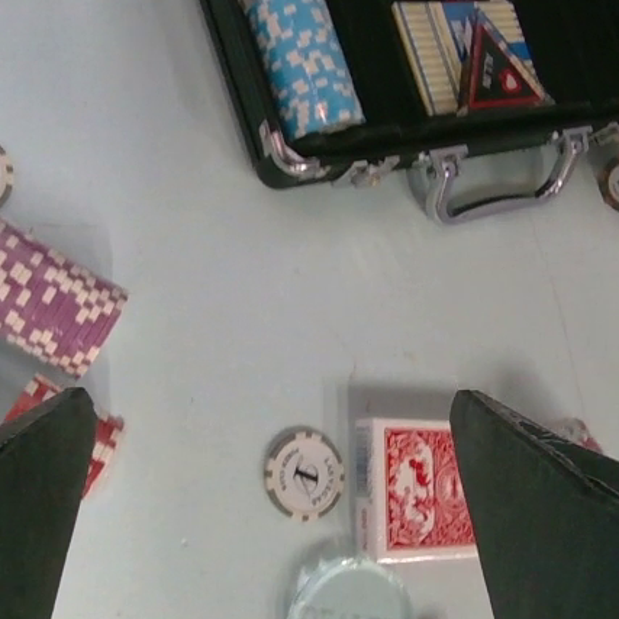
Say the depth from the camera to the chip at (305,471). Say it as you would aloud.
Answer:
Twenty-nine centimetres.
